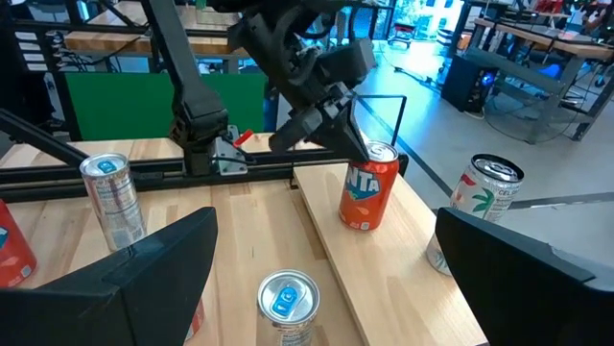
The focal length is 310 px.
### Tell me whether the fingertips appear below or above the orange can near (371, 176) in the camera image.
Below.

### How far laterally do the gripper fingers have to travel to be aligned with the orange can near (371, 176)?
Right: 7.5 cm.

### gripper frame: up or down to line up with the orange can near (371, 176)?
Down.

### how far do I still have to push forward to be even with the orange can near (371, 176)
Roughly 27.7 cm.

